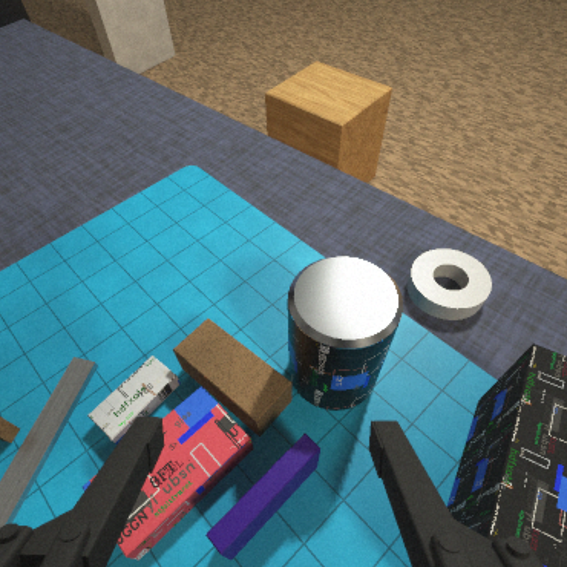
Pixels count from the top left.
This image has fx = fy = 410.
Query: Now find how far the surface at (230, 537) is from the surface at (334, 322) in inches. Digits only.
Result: 5.5
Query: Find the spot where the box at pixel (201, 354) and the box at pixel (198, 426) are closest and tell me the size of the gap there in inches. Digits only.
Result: 0.2
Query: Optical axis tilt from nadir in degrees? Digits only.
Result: 38
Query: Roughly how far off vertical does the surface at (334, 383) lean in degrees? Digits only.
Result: 0
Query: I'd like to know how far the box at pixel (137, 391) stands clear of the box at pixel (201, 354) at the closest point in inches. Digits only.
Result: 0.4
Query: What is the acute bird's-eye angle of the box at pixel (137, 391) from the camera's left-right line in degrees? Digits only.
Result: 52
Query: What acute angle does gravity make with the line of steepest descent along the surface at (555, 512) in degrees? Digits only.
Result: 90
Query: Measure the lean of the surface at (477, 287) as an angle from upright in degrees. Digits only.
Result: 89
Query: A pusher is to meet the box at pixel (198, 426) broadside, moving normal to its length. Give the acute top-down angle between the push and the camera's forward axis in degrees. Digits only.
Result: 45
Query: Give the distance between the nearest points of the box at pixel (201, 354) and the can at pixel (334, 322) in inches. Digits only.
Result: 0.3
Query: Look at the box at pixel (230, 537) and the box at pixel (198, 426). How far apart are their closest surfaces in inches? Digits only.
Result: 1.2
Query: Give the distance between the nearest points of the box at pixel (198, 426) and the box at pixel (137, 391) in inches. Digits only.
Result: 0.8
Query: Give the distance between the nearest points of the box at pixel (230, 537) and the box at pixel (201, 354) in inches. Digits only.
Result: 1.3
